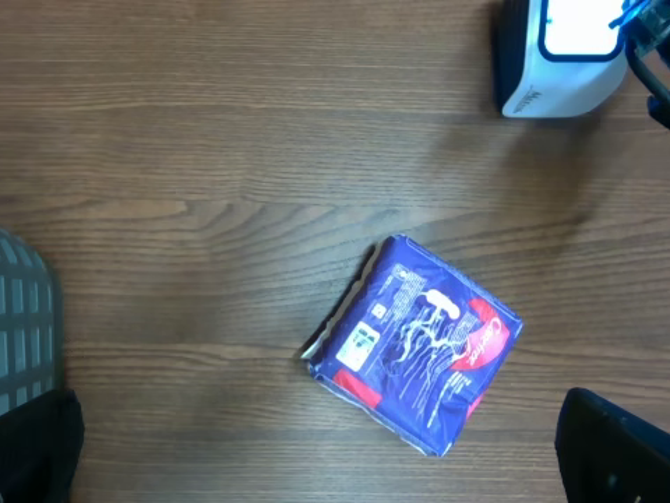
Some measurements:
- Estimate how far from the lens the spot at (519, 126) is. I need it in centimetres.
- 43.8 centimetres
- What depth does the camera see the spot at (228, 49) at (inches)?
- 16.4 inches
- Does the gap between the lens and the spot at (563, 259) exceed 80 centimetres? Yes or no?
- no
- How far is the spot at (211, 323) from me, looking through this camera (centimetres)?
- 38.6 centimetres
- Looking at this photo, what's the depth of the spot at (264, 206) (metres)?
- 0.402 metres
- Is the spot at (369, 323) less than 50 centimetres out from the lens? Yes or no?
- yes
